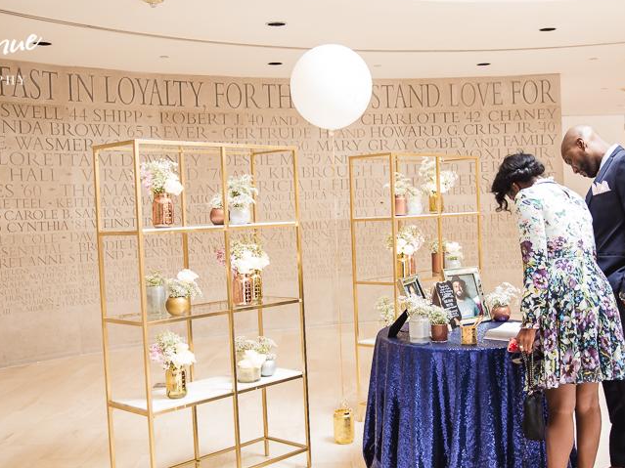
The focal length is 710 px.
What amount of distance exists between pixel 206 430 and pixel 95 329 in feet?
12.0

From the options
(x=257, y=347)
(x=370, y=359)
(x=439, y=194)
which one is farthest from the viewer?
(x=370, y=359)

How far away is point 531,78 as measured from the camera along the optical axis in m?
9.68

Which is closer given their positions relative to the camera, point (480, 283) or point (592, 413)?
point (592, 413)

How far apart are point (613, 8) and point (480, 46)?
5.35 feet

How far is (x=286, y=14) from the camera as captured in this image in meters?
6.26

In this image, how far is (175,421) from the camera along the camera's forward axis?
17.0 feet

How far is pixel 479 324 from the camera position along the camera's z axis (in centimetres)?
389

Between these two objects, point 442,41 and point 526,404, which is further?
point 442,41

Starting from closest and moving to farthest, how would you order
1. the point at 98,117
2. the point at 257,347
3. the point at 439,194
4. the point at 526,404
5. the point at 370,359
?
the point at 526,404
the point at 257,347
the point at 439,194
the point at 370,359
the point at 98,117

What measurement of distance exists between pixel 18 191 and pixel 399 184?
4524 mm

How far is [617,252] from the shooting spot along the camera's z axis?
326 cm

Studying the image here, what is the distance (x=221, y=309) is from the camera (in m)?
3.88

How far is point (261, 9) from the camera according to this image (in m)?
6.09

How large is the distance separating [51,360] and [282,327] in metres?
2.82

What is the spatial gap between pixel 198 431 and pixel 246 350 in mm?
986

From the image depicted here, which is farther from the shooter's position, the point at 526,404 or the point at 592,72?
the point at 592,72

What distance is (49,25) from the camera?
6.26 meters

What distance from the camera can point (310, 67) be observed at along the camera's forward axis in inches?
169

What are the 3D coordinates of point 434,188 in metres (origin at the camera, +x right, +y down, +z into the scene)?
(0.90, -0.34, 5.19)

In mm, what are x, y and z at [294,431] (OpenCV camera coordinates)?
(-120, 1358, 4836)

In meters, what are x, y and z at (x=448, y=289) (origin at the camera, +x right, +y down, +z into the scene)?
(0.75, 0.31, 3.89)

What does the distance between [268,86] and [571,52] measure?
12.2 ft
